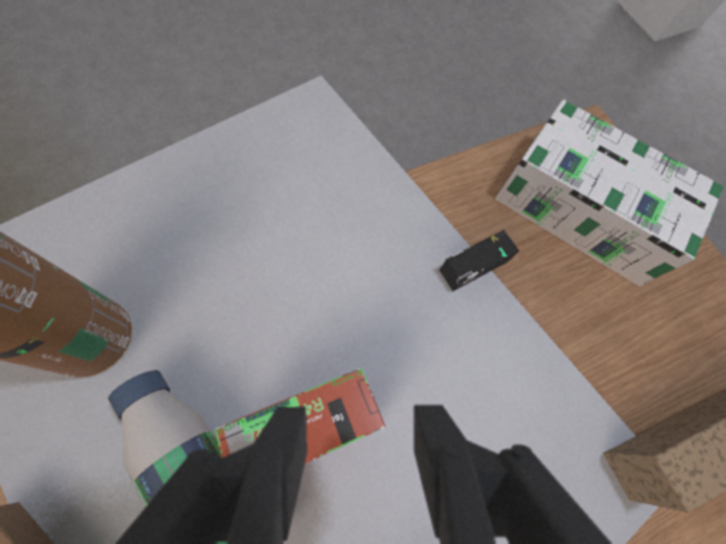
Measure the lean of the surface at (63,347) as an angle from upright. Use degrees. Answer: Roughly 0°.
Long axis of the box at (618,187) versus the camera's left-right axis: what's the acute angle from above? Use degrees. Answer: Roughly 35°.
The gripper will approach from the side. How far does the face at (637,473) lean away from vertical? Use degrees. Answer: Roughly 0°.
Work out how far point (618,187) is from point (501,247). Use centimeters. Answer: Roughly 9.1 centimeters.
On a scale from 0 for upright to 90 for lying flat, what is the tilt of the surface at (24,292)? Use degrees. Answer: Roughly 0°.
